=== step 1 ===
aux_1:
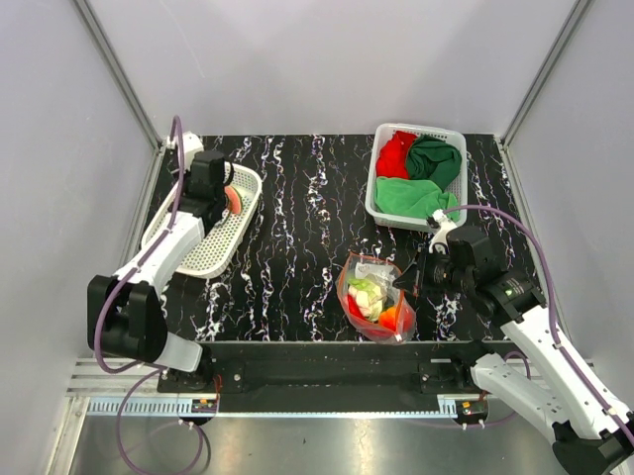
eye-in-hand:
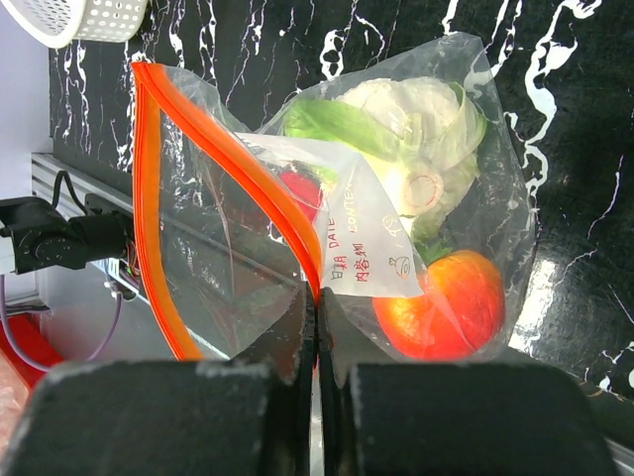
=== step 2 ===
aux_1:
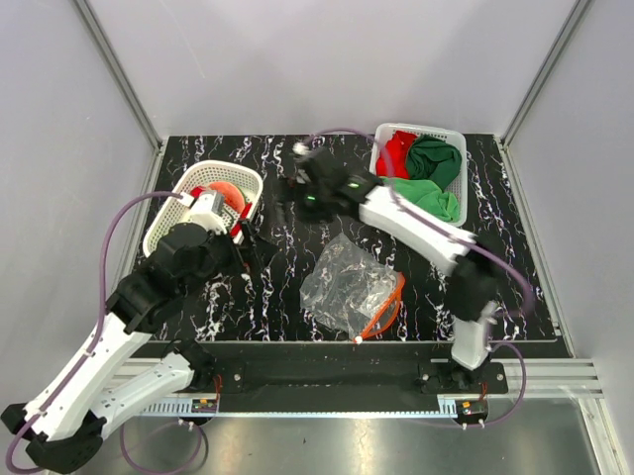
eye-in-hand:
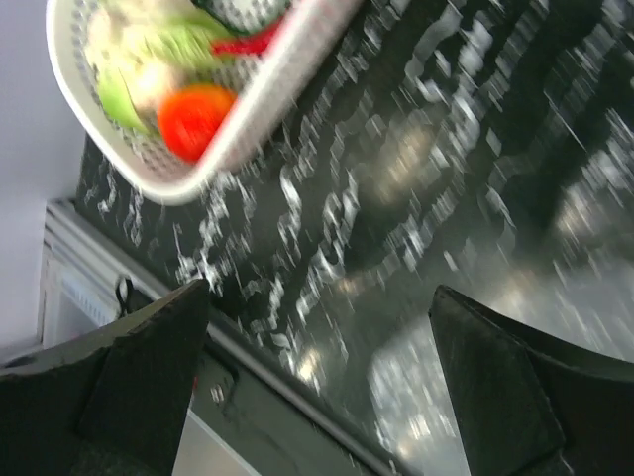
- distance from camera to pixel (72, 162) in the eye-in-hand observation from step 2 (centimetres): 58
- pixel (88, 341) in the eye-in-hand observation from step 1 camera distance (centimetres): 68
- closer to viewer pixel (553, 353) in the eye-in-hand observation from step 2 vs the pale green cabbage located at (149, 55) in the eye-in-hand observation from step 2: pixel (553, 353) in the eye-in-hand observation from step 2
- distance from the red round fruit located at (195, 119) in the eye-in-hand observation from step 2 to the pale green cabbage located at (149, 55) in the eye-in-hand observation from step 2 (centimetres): 7
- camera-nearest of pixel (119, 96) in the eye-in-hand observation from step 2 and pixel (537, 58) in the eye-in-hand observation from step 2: pixel (537, 58) in the eye-in-hand observation from step 2
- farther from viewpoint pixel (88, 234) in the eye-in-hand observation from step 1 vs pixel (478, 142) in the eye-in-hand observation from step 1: pixel (88, 234) in the eye-in-hand observation from step 1
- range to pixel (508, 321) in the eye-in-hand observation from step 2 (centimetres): 11
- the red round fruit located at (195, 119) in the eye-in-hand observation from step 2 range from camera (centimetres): 31
